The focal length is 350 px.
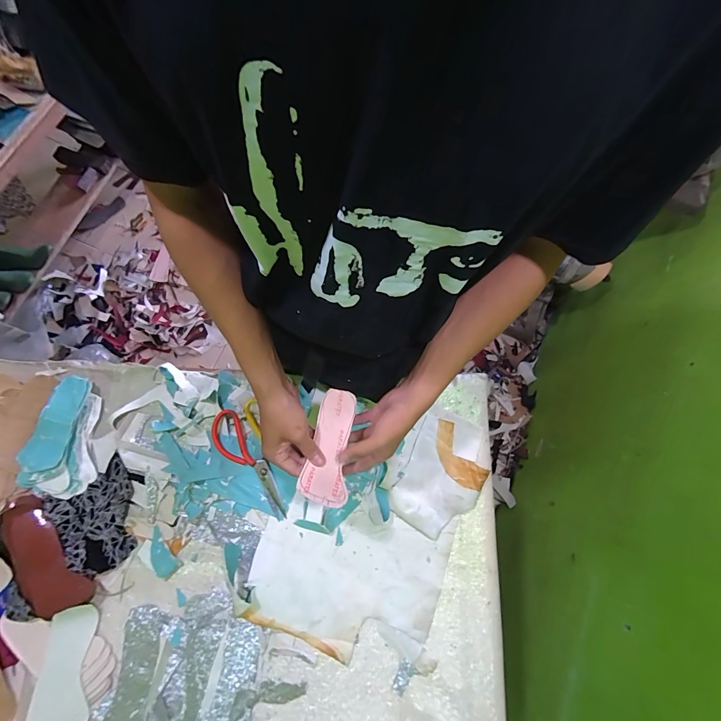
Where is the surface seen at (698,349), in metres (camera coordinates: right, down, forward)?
(0.692, -0.023, 0.711)

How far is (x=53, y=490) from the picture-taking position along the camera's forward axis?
0.588 metres

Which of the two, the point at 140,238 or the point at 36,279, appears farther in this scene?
the point at 140,238

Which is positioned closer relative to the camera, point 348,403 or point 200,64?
point 200,64

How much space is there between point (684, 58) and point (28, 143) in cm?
142.0

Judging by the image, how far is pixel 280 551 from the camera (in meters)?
0.587

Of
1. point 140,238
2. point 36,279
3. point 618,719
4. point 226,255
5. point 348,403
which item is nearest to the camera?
point 226,255

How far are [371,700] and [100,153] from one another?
1.852 metres

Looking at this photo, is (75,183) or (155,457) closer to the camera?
(155,457)

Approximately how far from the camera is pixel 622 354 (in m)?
0.949

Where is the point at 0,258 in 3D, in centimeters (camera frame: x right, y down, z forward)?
(-126.6, -35.8, 122.7)

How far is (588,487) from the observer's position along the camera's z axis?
0.860 m

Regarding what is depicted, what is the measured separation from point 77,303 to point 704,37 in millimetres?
1825

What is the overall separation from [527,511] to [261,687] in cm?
83.0

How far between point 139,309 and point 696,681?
1.847 metres

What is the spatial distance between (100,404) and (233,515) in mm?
322

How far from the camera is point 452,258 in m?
0.280

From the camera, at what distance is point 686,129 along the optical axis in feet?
0.704

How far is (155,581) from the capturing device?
57.7cm

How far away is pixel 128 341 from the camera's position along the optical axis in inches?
57.05

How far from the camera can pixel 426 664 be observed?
21.84 inches

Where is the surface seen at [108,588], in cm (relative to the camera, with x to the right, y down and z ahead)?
(-40.7, 36.8, 56.8)

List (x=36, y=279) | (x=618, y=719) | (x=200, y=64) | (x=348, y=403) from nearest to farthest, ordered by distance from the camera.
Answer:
(x=200, y=64) → (x=348, y=403) → (x=618, y=719) → (x=36, y=279)
